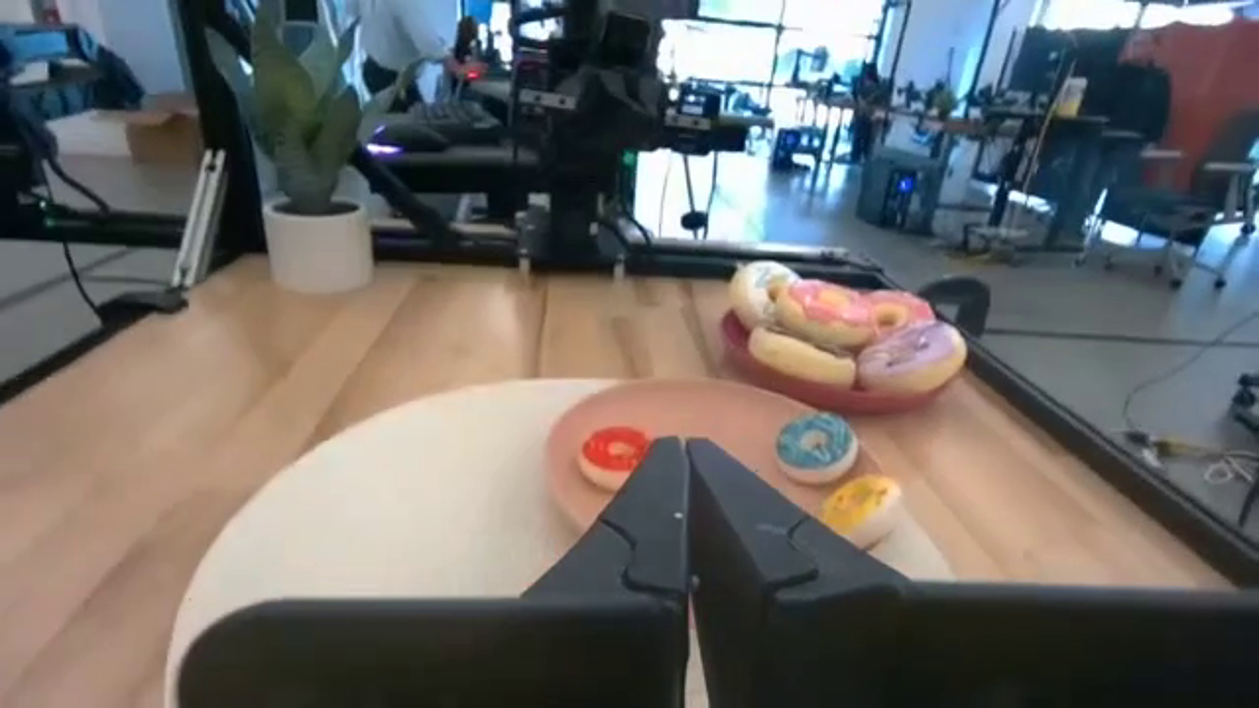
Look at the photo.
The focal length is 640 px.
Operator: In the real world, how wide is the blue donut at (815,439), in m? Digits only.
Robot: 0.045
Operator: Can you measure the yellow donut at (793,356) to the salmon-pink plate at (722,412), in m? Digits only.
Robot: 0.077
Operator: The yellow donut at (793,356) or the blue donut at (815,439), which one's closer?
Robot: blue donut
